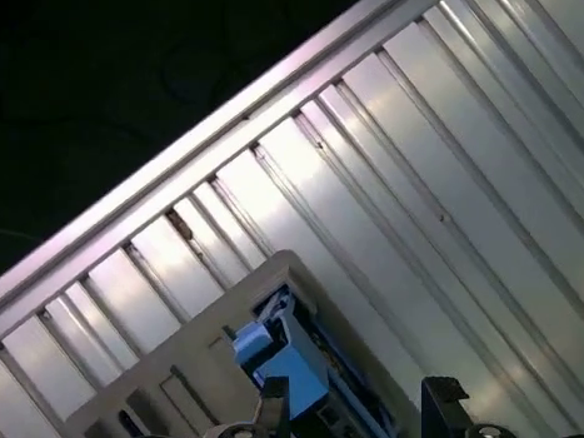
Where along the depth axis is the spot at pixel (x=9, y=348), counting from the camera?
37.9 cm
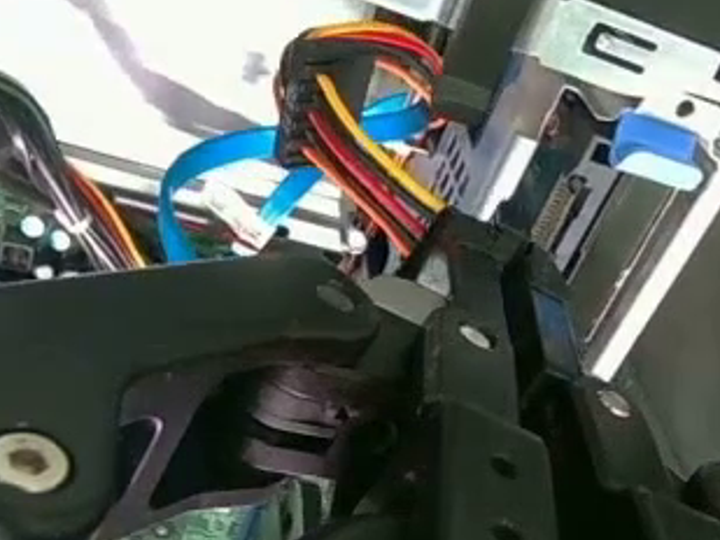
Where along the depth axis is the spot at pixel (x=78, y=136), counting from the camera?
33.4 cm
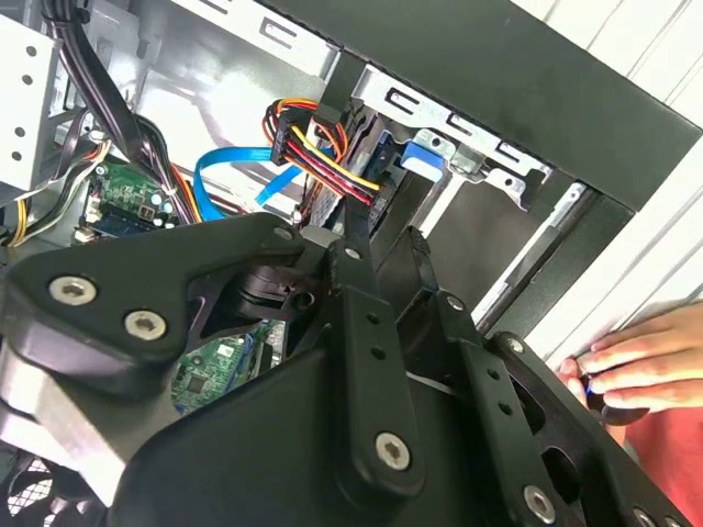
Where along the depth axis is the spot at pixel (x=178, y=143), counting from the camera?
32.7 cm
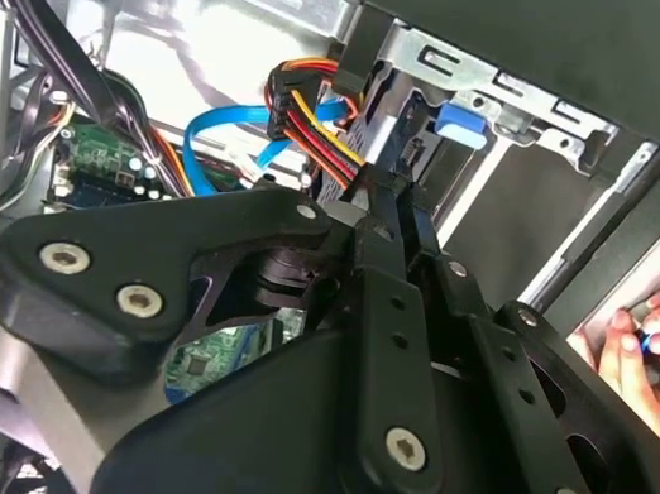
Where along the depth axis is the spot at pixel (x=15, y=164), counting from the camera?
33.0 cm
